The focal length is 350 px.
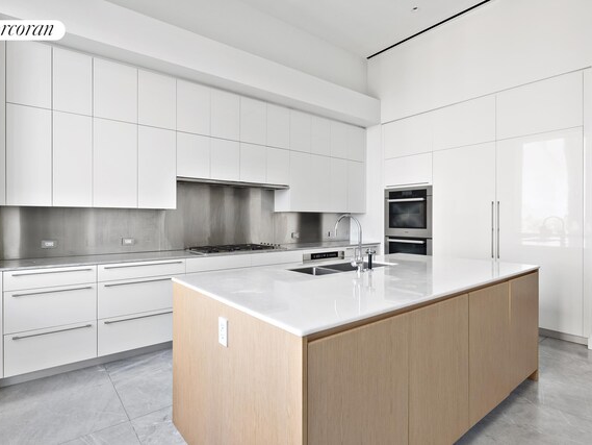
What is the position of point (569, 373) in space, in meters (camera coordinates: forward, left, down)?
(2.69, -2.06, 1.14)

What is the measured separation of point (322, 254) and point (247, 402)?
3024 mm

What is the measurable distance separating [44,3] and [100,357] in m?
2.68

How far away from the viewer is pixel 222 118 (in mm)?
3627

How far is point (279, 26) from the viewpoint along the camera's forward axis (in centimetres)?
421

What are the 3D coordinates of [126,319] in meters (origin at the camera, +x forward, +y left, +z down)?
(2.76, 1.37, 0.78)

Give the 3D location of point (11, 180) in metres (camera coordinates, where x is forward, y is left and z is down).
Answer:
(2.47, 2.08, -0.30)

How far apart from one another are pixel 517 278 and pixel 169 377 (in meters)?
2.49

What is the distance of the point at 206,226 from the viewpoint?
12.7ft

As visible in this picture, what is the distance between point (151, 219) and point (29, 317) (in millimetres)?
1384

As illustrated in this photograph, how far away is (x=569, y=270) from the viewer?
131 inches

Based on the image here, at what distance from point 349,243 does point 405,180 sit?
1132mm

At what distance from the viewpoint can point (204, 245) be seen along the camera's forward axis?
386 centimetres

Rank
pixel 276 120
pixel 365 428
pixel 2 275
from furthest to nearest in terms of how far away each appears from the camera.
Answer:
1. pixel 276 120
2. pixel 2 275
3. pixel 365 428

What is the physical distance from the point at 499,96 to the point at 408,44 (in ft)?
5.00

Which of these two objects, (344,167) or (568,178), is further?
(344,167)

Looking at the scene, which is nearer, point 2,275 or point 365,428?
point 365,428

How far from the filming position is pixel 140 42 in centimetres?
284

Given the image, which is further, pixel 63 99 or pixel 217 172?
pixel 217 172

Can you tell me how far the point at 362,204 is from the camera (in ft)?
17.0

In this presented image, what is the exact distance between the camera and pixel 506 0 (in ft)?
12.2

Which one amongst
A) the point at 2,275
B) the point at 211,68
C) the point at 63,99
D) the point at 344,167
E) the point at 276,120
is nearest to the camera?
the point at 2,275

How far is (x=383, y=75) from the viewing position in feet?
16.4
